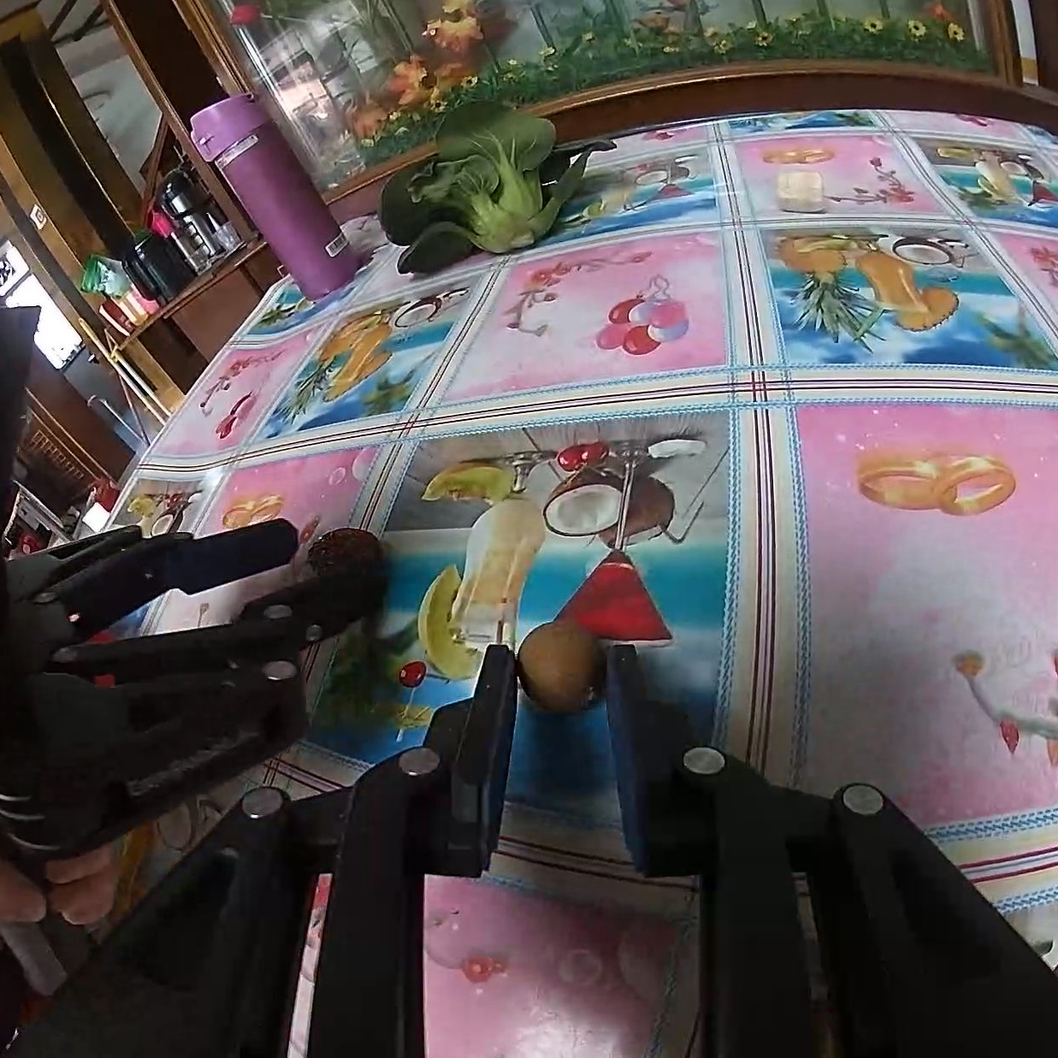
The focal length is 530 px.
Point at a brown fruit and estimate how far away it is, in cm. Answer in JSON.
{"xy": [558, 658], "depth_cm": 11.5}
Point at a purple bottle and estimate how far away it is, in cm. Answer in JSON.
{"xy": [235, 132], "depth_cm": 27.4}
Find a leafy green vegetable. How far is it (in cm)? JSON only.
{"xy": [497, 183], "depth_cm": 26.8}
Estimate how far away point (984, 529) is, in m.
0.112
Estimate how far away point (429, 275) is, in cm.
33.0
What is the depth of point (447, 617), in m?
0.156
